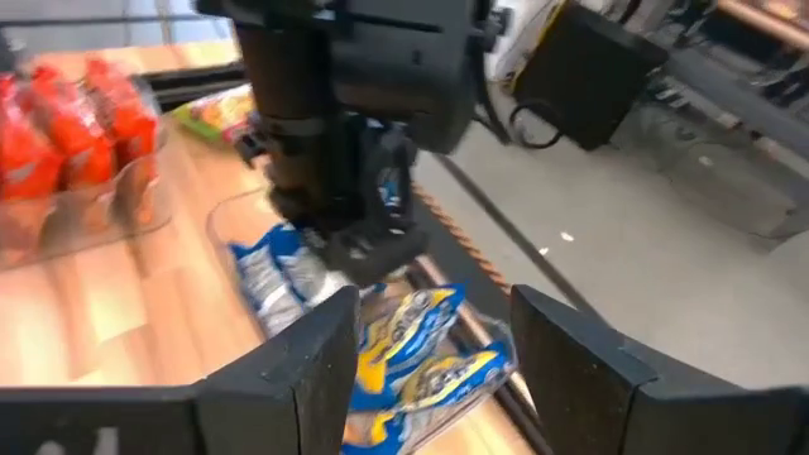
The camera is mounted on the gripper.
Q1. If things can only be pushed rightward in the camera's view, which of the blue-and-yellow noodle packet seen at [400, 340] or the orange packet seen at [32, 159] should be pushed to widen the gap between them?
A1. The blue-and-yellow noodle packet

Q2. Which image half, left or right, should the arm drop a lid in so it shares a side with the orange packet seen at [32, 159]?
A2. Left

